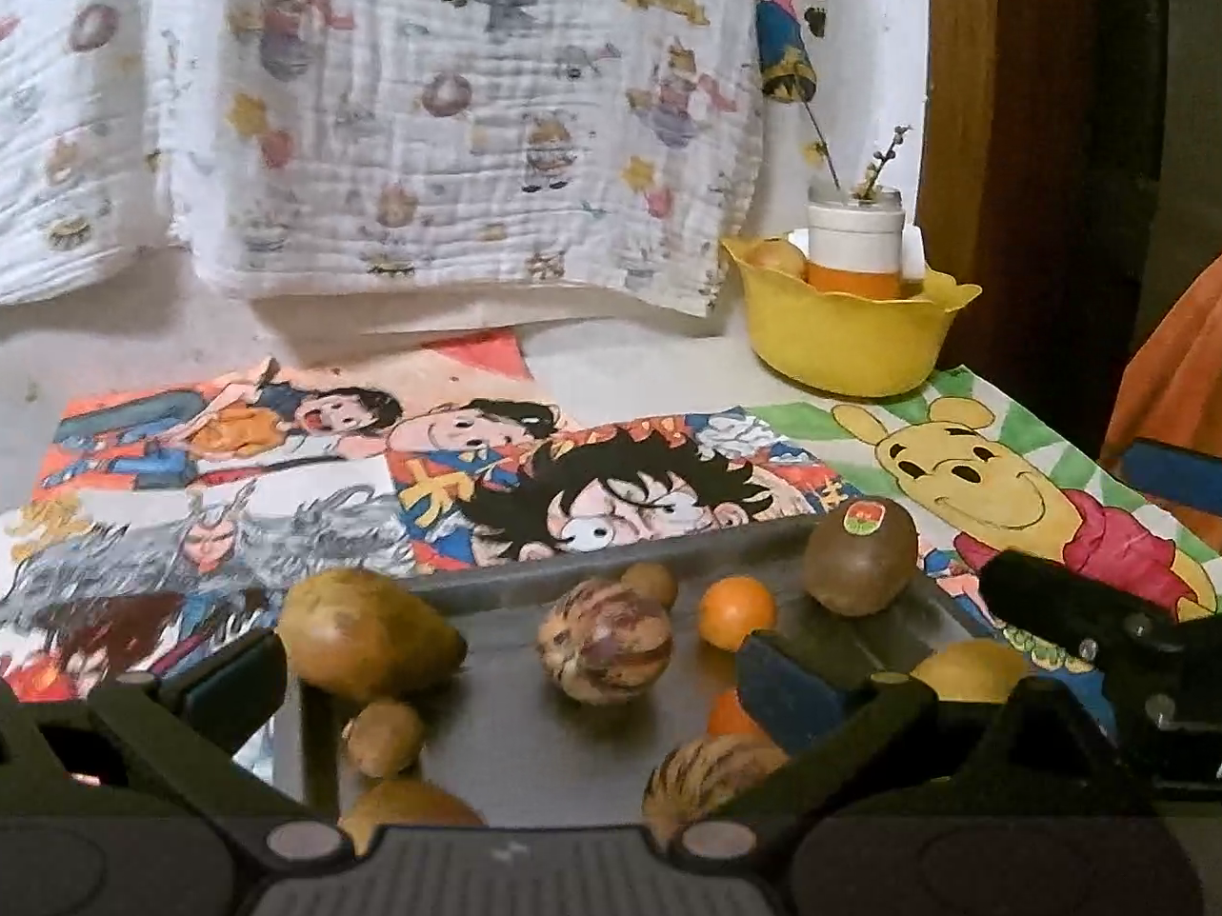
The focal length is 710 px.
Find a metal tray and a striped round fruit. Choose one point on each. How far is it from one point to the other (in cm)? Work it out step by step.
Metal tray: at (506, 757), depth ≈ 24.8 cm
Striped round fruit: at (606, 652), depth ≈ 24.5 cm
Offset in the image plane ≈ 5.5 cm
Depth offset = 24.8 − 24.5 = 0.3 cm
Straight-line distance = √(offset in the image plane² + depth offset²) = √(5.5² + 0.3²) = 5.5 cm
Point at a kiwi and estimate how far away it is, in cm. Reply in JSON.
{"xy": [860, 557], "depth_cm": 28.6}
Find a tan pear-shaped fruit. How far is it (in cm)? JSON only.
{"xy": [368, 647], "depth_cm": 24.5}
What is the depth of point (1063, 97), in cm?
45.4
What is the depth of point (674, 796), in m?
0.18
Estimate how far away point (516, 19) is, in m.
0.44
